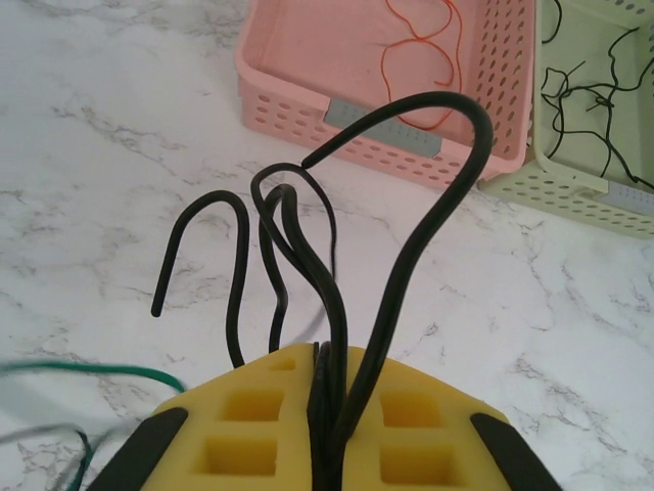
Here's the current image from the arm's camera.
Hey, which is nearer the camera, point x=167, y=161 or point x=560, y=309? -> Point x=167, y=161
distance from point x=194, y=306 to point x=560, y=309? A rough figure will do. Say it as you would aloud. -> Twelve inches
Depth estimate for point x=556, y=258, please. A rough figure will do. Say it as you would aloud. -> Fourteen inches
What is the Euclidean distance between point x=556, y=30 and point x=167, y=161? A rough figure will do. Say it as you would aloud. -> Seventeen inches
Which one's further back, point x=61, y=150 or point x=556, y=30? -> Point x=556, y=30
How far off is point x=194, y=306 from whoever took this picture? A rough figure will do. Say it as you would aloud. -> Eleven inches
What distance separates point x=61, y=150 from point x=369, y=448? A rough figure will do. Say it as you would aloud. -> Thirteen inches
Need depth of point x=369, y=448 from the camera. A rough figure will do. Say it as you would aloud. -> Two inches
